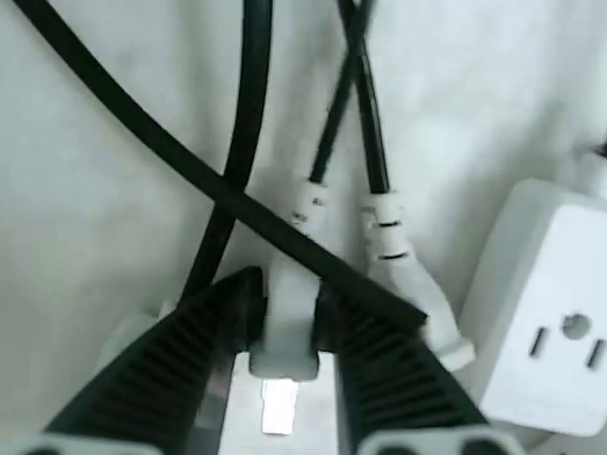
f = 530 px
Could you estimate how far the white held plug at <291, 332> is from the camera?
[A] 21.0cm
[B] 11.6cm
B
I'm wondering how far the spot at pixel <238, 392> is from the white held plug at <291, 332>.
[A] 3.3cm
[B] 1.8cm
[C] 0.9cm
A
How far into the scene is the spot at pixel <74, 14>, counting from the camera?
[A] 6.2cm
[B] 11.4cm
[C] 21.2cm
B
Can you tell if the spot at pixel <260, 280> is closer to the camera than the spot at pixel <417, 340>?
[A] Yes
[B] No
B
Give the depth of the spot at pixel <238, 392> relative to the camera.
[A] 6.4cm
[B] 13.8cm
B
Find the distance between the spot at pixel <511, 62> and the camera.
[A] 24.6cm
[B] 11.5cm
[C] 16.8cm
B
Quick one: depth of the spot at pixel <280, 237>?
[A] 18.7cm
[B] 10.9cm
B
